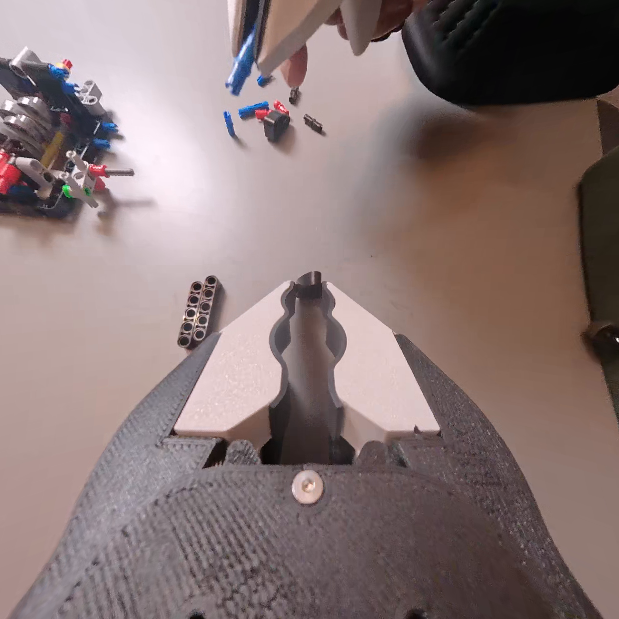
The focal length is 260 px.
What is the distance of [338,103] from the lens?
20.7 cm

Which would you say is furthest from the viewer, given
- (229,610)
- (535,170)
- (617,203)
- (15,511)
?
(535,170)

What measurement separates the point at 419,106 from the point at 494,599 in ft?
0.900

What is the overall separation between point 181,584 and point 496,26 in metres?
0.356

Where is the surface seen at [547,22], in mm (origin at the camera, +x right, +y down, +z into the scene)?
(191, -230, 208)

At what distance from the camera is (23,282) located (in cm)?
15.6

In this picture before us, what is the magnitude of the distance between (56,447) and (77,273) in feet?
0.317

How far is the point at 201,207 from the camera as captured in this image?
17.6cm

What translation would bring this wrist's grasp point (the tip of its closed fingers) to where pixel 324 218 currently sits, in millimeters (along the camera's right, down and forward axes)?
(10, -47, 24)

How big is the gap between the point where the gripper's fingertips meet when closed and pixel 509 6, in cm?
29.0

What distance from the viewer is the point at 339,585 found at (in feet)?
0.128

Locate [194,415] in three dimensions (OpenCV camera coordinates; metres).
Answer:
(-0.030, 0.027, 0.067)

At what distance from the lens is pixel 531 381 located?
150 millimetres

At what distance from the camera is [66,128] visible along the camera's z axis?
183 millimetres

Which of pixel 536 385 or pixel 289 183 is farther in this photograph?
pixel 289 183

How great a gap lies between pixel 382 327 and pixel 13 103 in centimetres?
24.8

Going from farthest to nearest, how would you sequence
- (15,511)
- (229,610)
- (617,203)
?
(617,203) > (15,511) > (229,610)

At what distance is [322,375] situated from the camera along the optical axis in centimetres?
14.7

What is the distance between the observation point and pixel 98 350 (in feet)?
0.481

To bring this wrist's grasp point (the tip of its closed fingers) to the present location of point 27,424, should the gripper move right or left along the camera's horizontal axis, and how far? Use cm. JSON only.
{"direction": "left", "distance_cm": 14.6}

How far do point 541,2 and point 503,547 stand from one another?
1.205 ft

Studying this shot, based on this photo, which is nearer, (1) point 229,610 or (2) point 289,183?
(1) point 229,610

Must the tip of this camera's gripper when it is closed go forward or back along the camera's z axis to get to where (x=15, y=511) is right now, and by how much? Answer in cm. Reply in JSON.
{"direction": "back", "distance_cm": 2.9}

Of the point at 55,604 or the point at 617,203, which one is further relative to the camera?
the point at 617,203

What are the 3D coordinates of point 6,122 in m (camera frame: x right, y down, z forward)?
(-0.175, -0.108, 0.150)

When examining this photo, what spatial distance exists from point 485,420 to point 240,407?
0.209ft

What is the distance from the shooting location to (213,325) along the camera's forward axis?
0.153m
